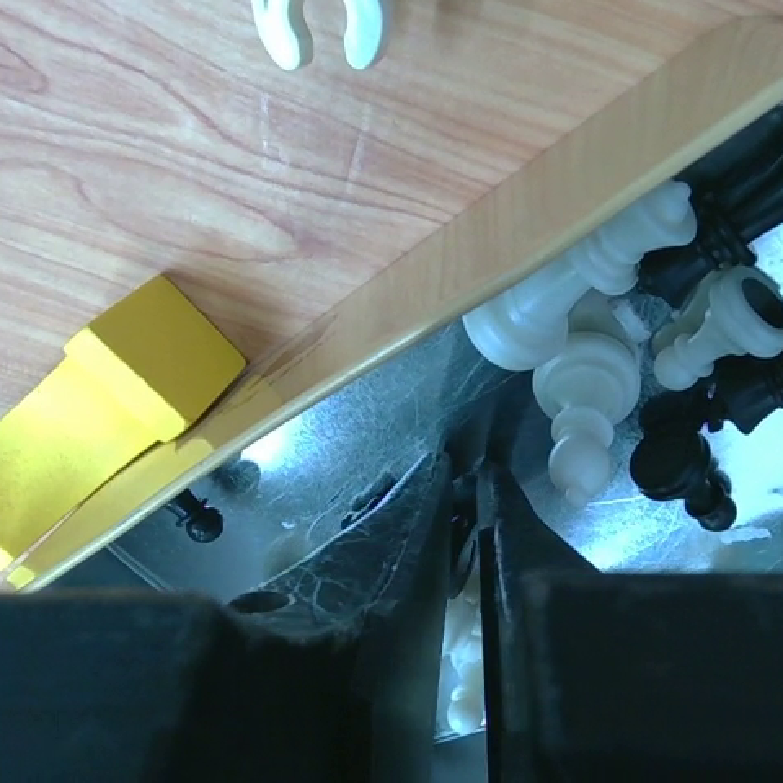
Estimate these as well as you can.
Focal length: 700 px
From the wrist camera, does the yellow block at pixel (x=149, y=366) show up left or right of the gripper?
Left.

